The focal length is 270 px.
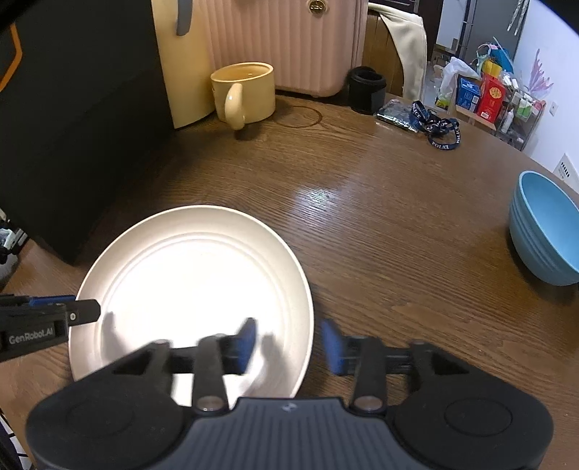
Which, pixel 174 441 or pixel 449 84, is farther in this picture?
pixel 449 84

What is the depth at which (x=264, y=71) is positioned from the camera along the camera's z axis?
1.278 feet

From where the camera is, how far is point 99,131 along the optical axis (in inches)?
9.72

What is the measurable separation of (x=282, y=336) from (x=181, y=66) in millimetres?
398

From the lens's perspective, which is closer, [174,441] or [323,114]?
[174,441]

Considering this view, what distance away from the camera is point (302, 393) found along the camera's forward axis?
0.18 meters

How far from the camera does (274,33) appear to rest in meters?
0.37

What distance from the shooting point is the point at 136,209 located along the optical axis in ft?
0.99

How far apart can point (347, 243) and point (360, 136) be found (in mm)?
204

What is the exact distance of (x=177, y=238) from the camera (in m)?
0.22

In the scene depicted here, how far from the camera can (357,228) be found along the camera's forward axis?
0.27 meters

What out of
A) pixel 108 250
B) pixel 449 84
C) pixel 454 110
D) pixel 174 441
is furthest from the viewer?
pixel 449 84

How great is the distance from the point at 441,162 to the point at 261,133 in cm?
27.3

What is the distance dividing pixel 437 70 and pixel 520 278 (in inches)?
140.25

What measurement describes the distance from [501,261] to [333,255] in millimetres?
209

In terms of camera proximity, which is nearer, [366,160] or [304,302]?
[304,302]

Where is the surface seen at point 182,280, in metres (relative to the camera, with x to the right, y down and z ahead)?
(-0.086, 0.036, 0.205)

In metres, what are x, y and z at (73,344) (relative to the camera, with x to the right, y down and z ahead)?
(-0.169, 0.079, 0.146)

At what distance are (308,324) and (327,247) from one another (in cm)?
11.7

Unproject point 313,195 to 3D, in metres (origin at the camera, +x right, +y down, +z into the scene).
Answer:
(0.027, -0.044, 0.302)

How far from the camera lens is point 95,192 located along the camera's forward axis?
0.894ft

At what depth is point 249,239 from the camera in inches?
7.93

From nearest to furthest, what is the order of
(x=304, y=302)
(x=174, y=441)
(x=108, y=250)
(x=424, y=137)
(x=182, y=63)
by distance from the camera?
(x=174, y=441) → (x=304, y=302) → (x=108, y=250) → (x=182, y=63) → (x=424, y=137)
